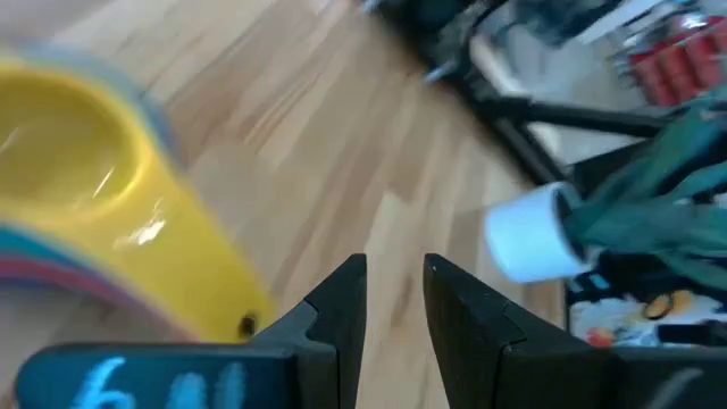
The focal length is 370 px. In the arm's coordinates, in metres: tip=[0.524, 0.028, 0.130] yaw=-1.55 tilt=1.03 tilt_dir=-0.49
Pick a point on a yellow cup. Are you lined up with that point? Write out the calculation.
Yellow cup: at (78, 181)
Spot straight below the gripper: (228, 333)
Gap right in the image ≈ -0.084 m
Gap up in the image ≈ 0.030 m
Image right, in the arm's axes = (cos(yaw), sin(yaw)) = (cos(-1.55), sin(-1.55)) = (0.021, -1.000)
Image up, in the arm's axes = (-sin(yaw), cos(yaw)) = (1.000, 0.021)
Move = gap right · image right + gap up · image up = -0.084 · (0.021, -1.000) + 0.030 · (1.000, 0.021) = (0.028, 0.085) m
New position = tip + move = (0.524, 0.028) + (0.028, 0.085) = (0.552, 0.113) m
Distance to move = √(0.028² + 0.085²) = 0.089 m
Lined up (within 0.02 m)? 0.089 ≥ 0.02, so no
